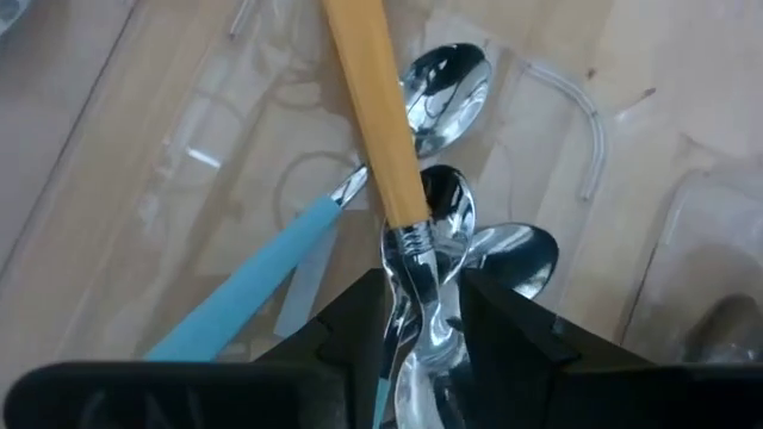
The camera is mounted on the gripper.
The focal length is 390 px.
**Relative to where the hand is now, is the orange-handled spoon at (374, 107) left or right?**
left

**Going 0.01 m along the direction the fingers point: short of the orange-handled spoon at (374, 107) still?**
yep

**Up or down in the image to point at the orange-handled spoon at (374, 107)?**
up

